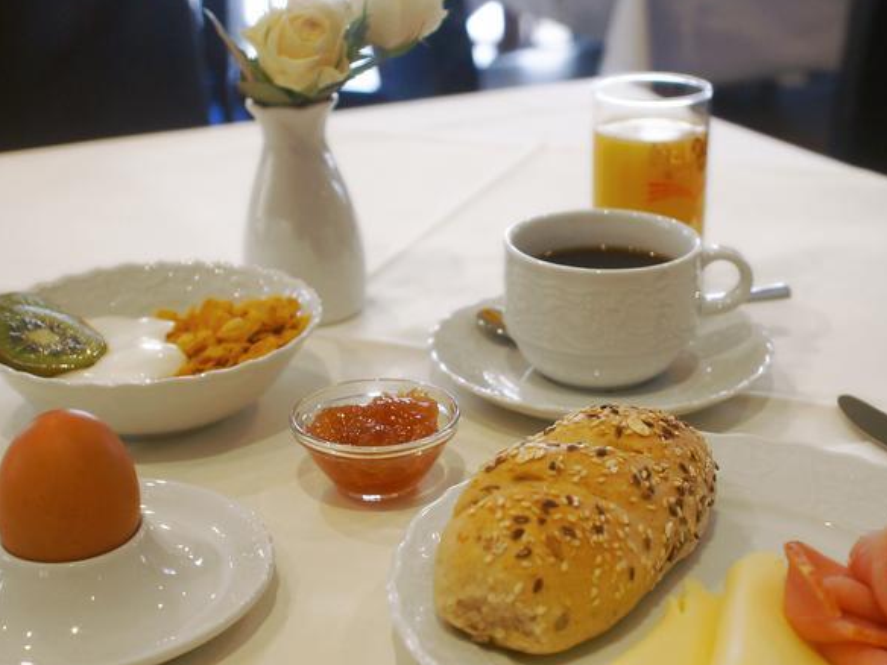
### How long is the coffee saucer at (541, 397) in actual size?
Options: 8 inches | 4 inches | 3 inches | 6 inches
6 inches

### Camera-to-white egg cup at (70, 601) range?
Options: 11 inches | 19 inches
19 inches

